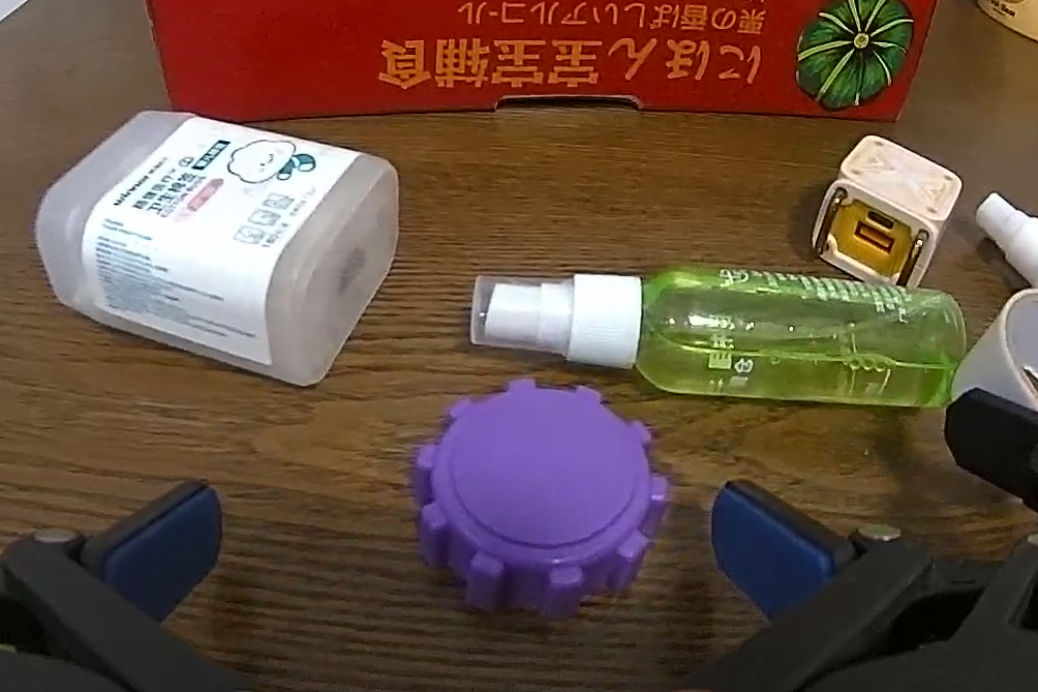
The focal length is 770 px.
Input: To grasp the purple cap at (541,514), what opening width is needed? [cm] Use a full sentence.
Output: The real width of the purple cap at (541,514) is roughly 5.2cm.
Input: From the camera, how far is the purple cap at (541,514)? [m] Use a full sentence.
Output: Seen from the camera, the purple cap at (541,514) lies at a depth of 0.146m.
